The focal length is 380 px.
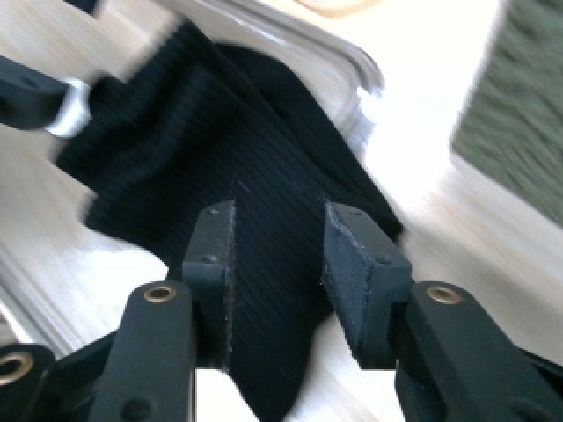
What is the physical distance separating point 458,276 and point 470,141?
50 mm

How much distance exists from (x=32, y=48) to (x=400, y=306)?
26.8cm

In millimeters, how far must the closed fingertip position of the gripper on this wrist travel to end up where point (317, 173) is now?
50

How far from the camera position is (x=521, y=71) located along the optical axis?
96mm

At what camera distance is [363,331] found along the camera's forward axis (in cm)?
7.9

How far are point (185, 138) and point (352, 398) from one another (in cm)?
12.2

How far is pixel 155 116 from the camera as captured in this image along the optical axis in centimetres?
15.8

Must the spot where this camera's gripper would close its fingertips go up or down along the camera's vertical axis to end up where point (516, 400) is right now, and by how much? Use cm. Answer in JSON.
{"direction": "down", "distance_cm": 1.7}

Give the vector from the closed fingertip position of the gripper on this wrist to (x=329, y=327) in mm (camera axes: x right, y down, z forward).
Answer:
(20, 39, 39)

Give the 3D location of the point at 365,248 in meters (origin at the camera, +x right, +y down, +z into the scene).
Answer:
(0.017, 0.008, 0.079)

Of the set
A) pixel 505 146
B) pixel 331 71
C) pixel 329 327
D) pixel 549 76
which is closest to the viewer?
pixel 549 76

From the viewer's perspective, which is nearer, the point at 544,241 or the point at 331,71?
the point at 544,241

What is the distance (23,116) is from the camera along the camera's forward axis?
0.372 feet

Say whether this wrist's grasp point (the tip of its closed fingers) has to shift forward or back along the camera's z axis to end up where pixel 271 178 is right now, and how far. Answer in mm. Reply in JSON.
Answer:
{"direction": "forward", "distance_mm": 44}

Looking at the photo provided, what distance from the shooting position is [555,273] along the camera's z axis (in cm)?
14.3

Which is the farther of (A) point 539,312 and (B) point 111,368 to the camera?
(A) point 539,312

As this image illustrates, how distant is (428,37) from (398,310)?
0.461 feet

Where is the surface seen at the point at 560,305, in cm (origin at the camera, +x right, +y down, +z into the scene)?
(9.6, 3.3, 14.1)

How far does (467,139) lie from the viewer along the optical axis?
0.143 metres

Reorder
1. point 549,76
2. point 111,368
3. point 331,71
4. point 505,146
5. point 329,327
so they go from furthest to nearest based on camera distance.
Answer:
point 331,71
point 329,327
point 505,146
point 549,76
point 111,368

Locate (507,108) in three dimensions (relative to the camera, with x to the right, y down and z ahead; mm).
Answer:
(63, -29, 112)

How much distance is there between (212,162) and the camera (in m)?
0.163

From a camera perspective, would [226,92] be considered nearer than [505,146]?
No

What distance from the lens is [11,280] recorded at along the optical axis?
19.4cm

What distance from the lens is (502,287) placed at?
14.6 centimetres

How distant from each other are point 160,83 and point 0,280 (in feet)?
0.474

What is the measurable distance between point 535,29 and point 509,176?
7.0 centimetres
